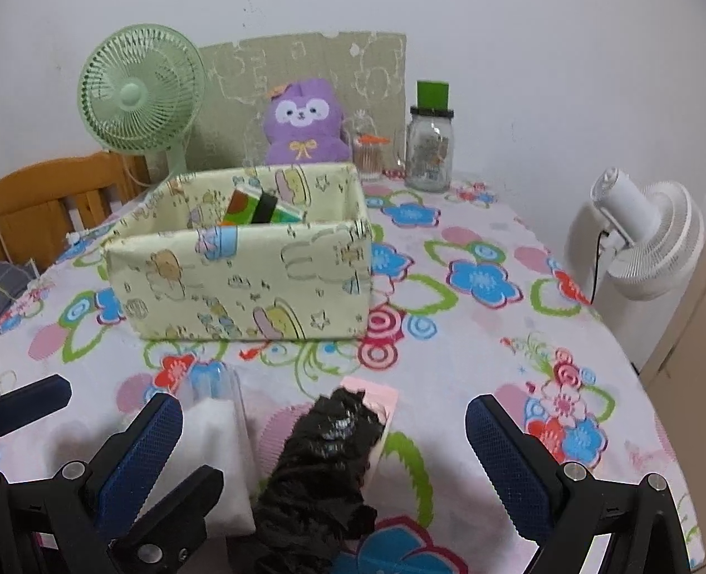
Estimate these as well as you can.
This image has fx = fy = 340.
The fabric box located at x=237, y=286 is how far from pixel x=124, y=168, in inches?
around 24.2 inches
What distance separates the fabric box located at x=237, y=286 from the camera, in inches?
around 8.7 inches
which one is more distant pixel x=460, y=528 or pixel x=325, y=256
pixel x=325, y=256
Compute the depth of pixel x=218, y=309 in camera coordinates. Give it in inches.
around 9.1 inches
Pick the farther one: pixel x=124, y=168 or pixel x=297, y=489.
pixel x=124, y=168
